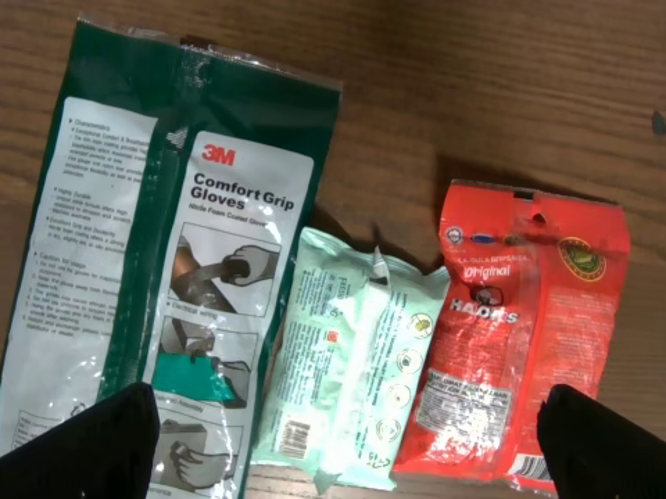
On which side, left or right, of the fingers is the red snack packet @ (534,244)? Tell me briefly.
The red snack packet @ (534,244)? right.
Determine whether the mint wipes pack @ (365,302) is within 5.4 cm of the end-effector fingertips. (yes/no)
No
How far ahead of your fingertips is the red snack packet @ (534,244), counting only the way the gripper faces? Answer in centimetres. A rough figure will do. Tell me briefly.
About 14 cm.
